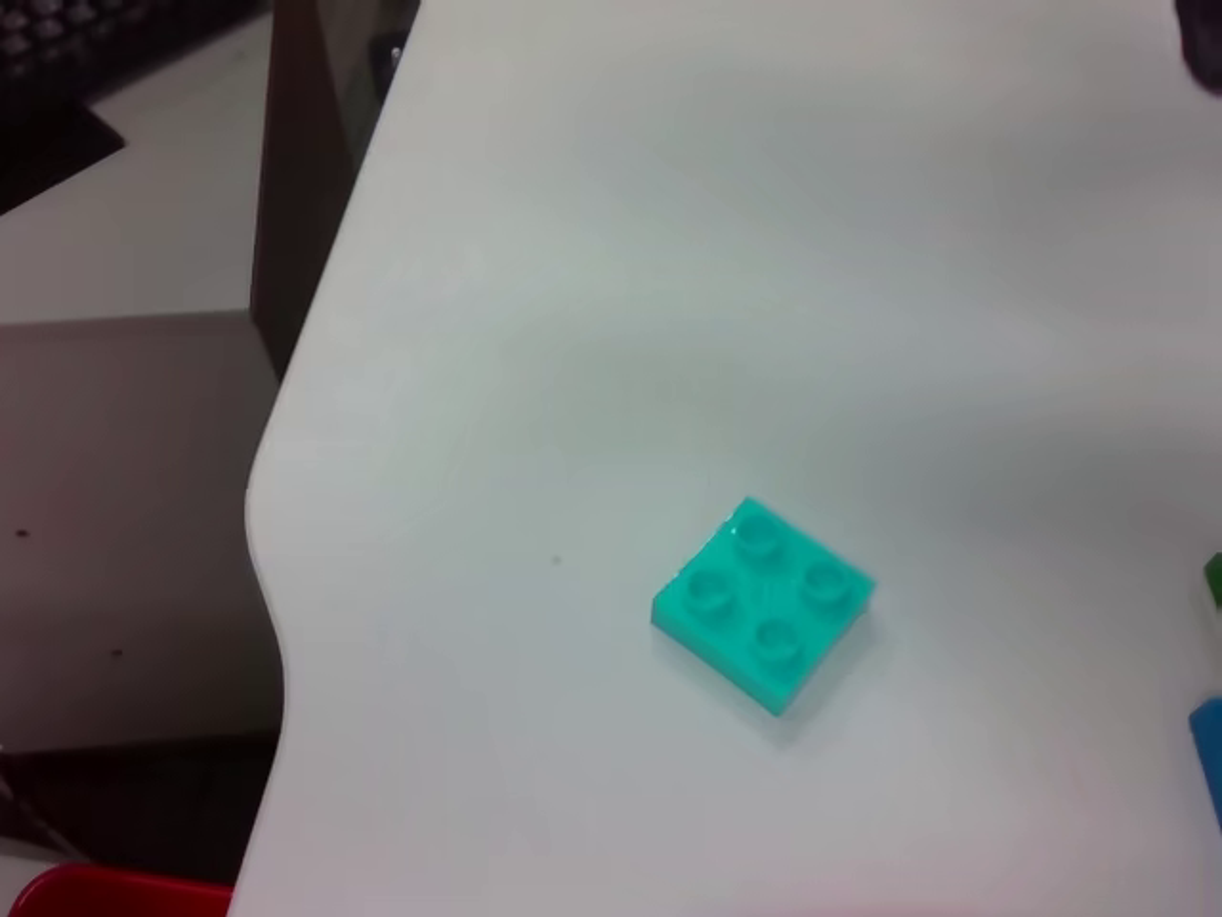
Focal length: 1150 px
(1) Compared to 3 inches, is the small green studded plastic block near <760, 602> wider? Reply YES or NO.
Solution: NO.
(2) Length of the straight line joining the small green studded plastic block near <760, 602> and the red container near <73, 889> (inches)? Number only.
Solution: 21.3
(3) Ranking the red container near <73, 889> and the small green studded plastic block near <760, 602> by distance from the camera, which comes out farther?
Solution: red container
